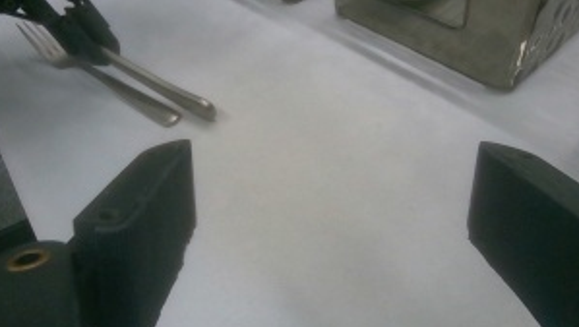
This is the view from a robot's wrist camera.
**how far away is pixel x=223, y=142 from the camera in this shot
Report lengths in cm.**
~25.8 cm

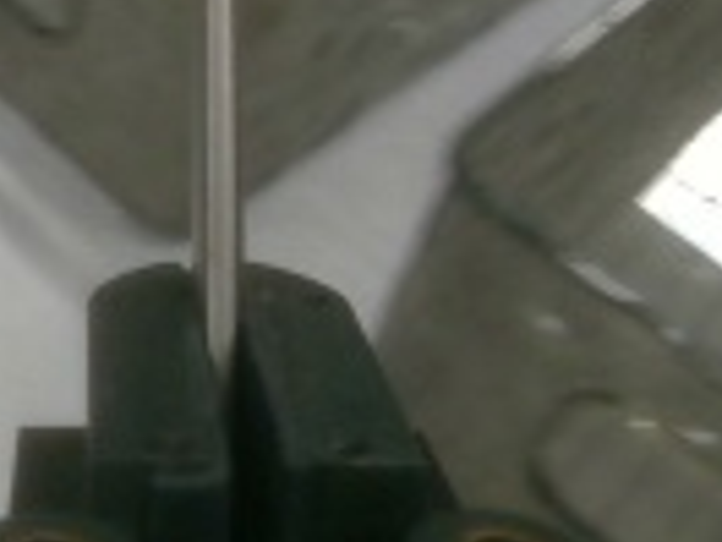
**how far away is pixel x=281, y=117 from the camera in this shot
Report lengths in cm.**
~24.3 cm

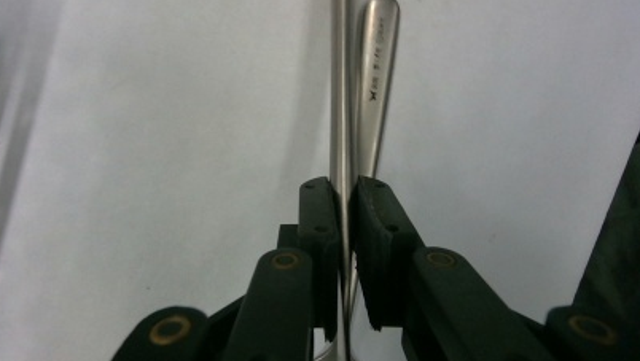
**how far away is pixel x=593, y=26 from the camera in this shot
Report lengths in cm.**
~12.2 cm

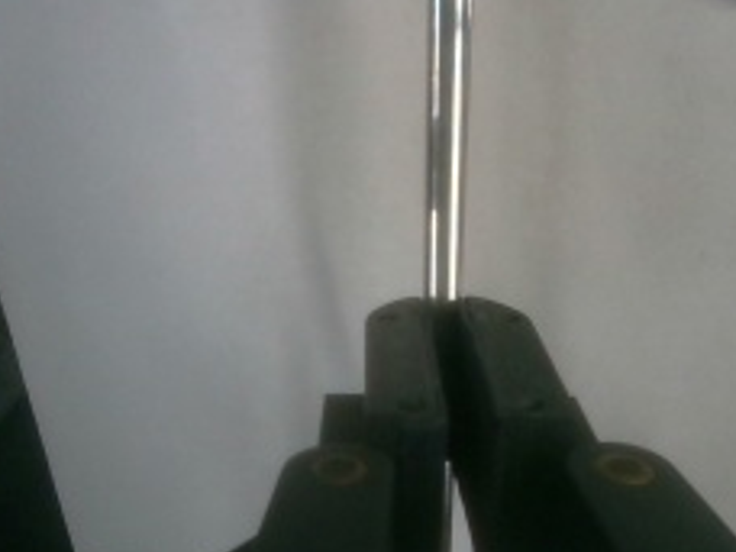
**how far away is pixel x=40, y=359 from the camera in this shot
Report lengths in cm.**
~14.9 cm

